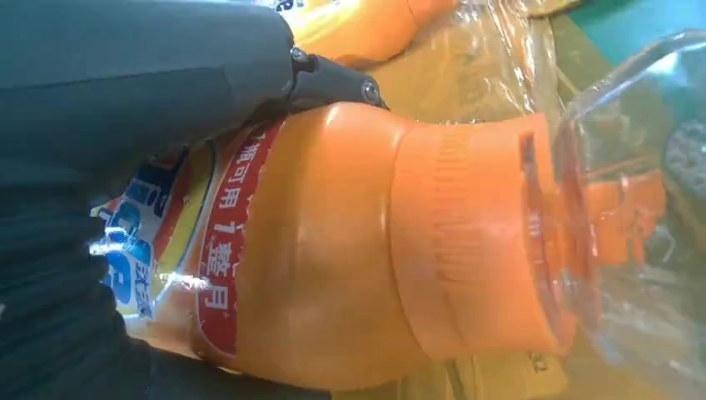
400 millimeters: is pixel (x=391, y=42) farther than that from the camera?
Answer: Nope
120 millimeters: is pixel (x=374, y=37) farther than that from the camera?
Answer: Yep
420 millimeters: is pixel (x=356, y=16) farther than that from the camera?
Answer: Nope
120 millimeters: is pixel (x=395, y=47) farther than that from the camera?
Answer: Yep
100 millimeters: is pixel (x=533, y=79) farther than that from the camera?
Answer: Yep
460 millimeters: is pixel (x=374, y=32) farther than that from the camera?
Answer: Nope
